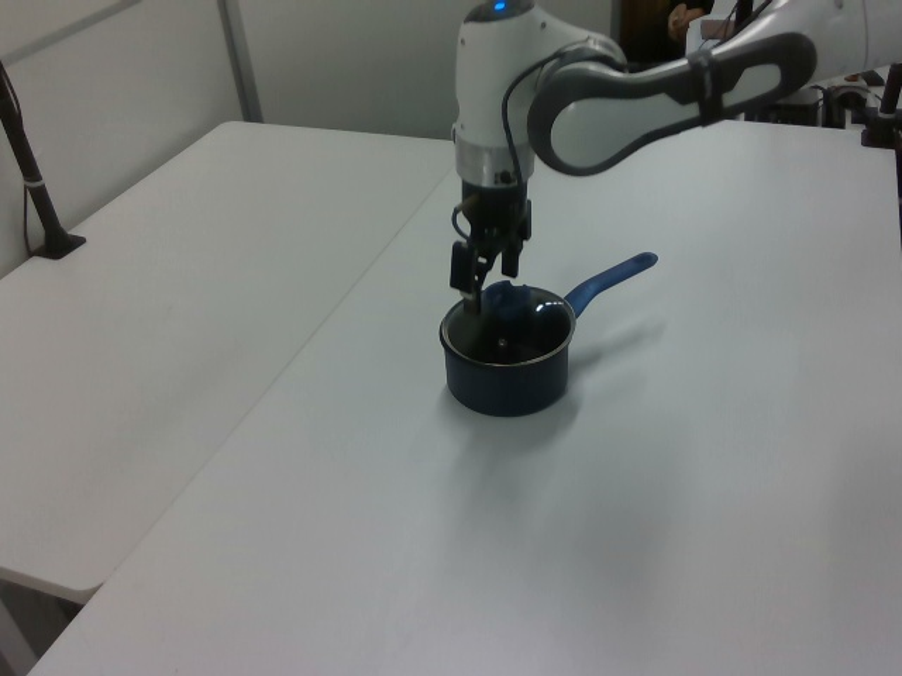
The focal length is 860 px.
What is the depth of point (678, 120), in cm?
78.0
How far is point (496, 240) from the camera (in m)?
0.982
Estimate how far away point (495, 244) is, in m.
0.982
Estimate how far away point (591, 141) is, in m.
0.780
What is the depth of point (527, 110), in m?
0.881
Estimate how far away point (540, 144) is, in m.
0.806
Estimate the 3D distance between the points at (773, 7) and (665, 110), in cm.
13.2
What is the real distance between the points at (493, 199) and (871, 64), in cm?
38.4
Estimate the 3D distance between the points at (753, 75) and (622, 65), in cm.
12.8
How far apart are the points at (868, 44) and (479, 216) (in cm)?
40.8
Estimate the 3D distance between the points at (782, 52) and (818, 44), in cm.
3.8
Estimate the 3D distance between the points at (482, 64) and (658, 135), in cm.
18.6
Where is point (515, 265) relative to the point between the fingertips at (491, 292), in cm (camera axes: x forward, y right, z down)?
1.4, 3.0, -3.4
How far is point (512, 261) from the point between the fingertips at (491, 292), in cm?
4.9
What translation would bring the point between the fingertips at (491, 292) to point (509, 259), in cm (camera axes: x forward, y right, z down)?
1.4, 2.3, -4.1
